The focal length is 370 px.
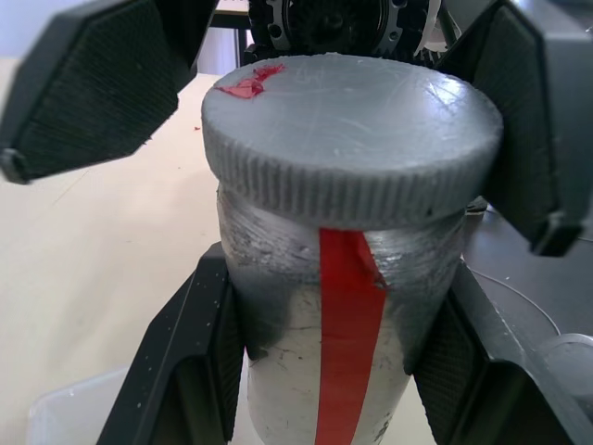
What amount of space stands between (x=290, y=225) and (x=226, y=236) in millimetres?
15

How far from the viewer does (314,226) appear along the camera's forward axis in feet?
0.173

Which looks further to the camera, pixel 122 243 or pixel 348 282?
pixel 122 243

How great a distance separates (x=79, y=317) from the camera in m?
0.244

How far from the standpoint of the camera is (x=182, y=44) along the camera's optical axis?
0.074 m

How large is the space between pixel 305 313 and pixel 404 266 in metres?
0.018

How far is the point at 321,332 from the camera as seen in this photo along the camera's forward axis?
61 millimetres

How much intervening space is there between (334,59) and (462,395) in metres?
0.066

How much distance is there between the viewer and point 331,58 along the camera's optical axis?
0.239 ft

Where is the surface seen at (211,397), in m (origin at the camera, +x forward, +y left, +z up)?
(0.063, 0.014, -0.030)

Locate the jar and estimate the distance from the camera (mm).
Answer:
(343,335), 61 mm

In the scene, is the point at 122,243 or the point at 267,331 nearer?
the point at 267,331

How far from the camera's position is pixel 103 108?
2.39 inches

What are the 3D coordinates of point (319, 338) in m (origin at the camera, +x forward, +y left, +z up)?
(0.062, -0.004, -0.020)

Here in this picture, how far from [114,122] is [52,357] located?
219 mm

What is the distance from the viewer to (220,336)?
6.2cm

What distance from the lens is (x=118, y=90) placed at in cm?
6.2
